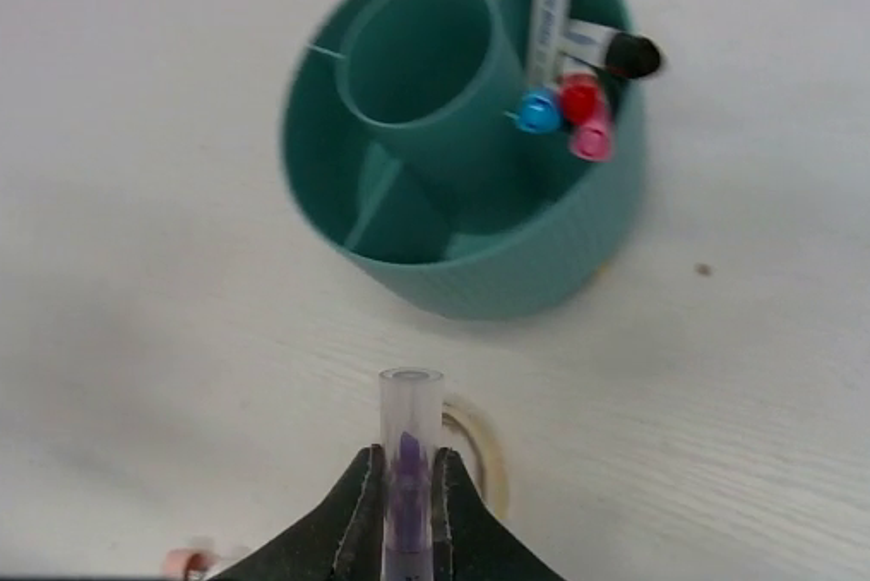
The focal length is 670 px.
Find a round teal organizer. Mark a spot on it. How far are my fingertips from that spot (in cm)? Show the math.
Where the fingertips would meet: at (412, 467), depth ~ 14.9 cm
Round teal organizer: at (471, 215), depth ~ 30.1 cm
Forward = object depth - fingertip depth = 30.1 - 14.9 = 15.2 cm
Right of the fingertips ~ 2.0 cm
Down from the fingertips ~ -9.6 cm
Distance = sqrt(forward**2 + right**2 + down**2) = sqrt(15.2**2 + 2.0**2 + (-9.6)**2) = 18.1 cm
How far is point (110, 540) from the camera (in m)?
0.40
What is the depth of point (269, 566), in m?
0.08
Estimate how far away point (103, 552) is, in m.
0.40
